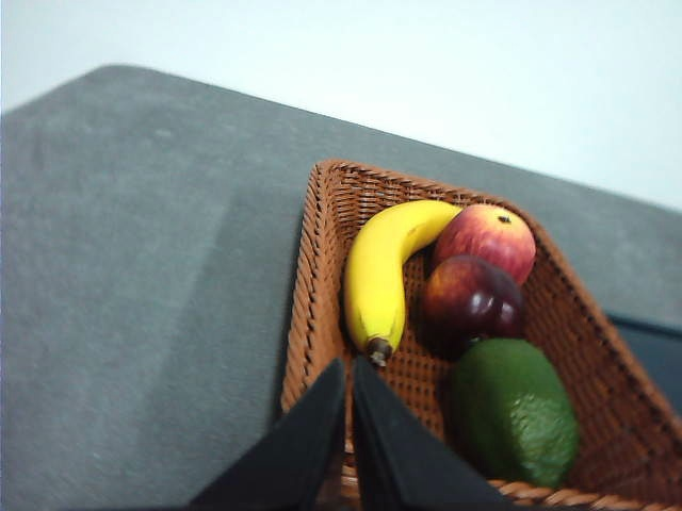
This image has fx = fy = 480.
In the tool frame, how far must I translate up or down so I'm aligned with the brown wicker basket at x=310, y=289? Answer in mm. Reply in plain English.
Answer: The gripper's vertical error to the brown wicker basket at x=310, y=289, expressed in its own frame, is 30 mm down.
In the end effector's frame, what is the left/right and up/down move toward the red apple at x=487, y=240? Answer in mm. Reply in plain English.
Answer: Aligning the claw with the red apple at x=487, y=240 in gripper coordinates takes 94 mm right and 35 mm down.
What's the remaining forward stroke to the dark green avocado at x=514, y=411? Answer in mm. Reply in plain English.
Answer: Depth-wise, along the approach, the dark green avocado at x=514, y=411 lies in front of the fingers by 79 mm.
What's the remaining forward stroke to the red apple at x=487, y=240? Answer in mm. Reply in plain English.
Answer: Depth-wise, along the approach, the red apple at x=487, y=240 lies in front of the fingers by 210 mm.
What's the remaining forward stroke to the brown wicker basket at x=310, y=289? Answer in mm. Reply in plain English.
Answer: Depth-wise, along the approach, the brown wicker basket at x=310, y=289 lies in front of the fingers by 118 mm.
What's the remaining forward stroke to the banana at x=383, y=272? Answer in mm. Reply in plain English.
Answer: Depth-wise, along the approach, the banana at x=383, y=272 lies in front of the fingers by 171 mm.
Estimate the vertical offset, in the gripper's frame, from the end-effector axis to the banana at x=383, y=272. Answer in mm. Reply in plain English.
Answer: For the arm to point straight at the banana at x=383, y=272, its up/down shift in the tool frame is 43 mm down.
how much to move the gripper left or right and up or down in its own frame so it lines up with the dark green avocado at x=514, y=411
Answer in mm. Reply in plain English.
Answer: Aligning the claw with the dark green avocado at x=514, y=411 in the gripper's frame takes 75 mm right and 74 mm down.
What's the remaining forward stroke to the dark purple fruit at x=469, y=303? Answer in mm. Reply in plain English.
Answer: Depth-wise, along the approach, the dark purple fruit at x=469, y=303 lies in front of the fingers by 153 mm.
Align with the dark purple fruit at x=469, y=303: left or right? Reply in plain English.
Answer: To center on the dark purple fruit at x=469, y=303, the arm must translate right.
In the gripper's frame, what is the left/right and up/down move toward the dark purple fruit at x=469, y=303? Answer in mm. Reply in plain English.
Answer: Aligning the claw with the dark purple fruit at x=469, y=303 in the end effector's frame takes 70 mm right and 56 mm down.
